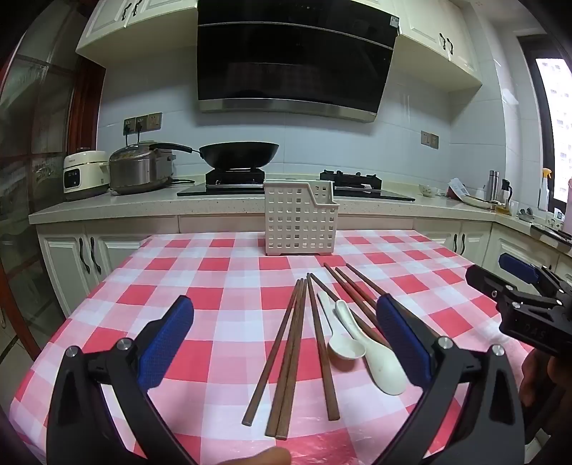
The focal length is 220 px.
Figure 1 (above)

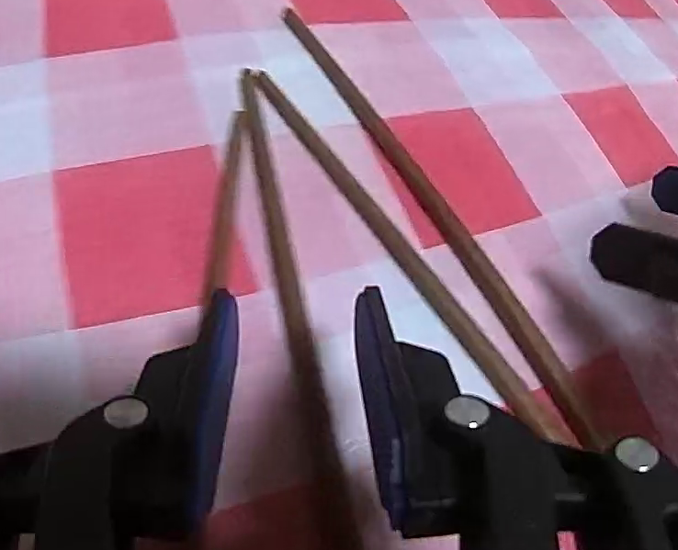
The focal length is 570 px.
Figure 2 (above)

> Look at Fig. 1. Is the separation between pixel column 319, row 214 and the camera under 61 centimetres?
Yes
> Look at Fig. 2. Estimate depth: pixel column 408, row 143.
21.0 centimetres
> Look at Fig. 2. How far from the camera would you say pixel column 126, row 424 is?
8.1 centimetres
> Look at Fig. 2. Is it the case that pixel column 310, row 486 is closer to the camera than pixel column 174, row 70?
Yes
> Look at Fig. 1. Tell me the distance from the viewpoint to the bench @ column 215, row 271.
37.2 centimetres
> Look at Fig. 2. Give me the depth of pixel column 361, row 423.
15.6 centimetres
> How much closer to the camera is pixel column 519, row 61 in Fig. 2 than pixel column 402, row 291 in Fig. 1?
5.8 centimetres
